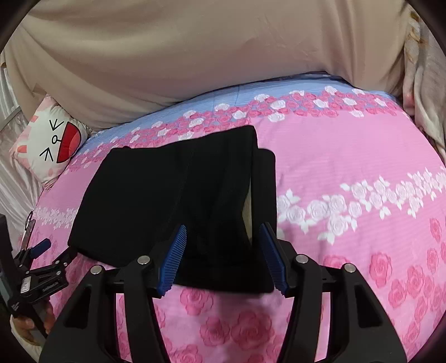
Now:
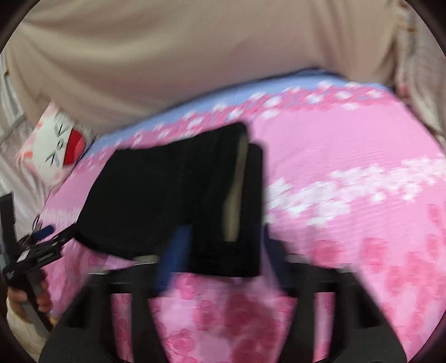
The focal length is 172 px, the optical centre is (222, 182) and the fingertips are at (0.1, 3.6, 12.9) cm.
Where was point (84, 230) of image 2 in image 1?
[81, 238]
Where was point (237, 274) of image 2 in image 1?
[248, 290]
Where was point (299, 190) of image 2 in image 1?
[307, 203]
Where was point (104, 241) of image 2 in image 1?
[103, 249]
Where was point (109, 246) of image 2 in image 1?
[109, 254]
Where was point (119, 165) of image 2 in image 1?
[117, 163]
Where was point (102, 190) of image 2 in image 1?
[99, 190]
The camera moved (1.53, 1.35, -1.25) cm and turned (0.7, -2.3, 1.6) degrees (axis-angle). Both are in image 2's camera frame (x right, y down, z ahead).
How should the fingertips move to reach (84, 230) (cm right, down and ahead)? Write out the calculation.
Match in image 1: (81, 238)
Lens distortion: too large to triangulate
Depth ≈ 19.6 cm
Right of the camera ≈ -21.8 cm
Down from the camera ≈ 7.5 cm
From the fingertips = (right, down, depth) − fingertips = (-21.8, 7.5, 19.6) − (0.1, 3.6, 12.9) = (-21.9, 3.9, 6.7) cm
Is that point where the fingertips would close? no
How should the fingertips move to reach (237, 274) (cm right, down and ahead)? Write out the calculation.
Match in image 1: (248, 290)
Lens distortion: too large to triangulate
Depth ≈ 13.7 cm
Right of the camera ≈ 1.4 cm
Down from the camera ≈ 8.2 cm
From the fingertips = (right, down, depth) − fingertips = (1.4, 8.2, 13.7) − (0.1, 3.6, 12.9) = (1.3, 4.6, 0.8) cm
Is that point where the fingertips would close? no
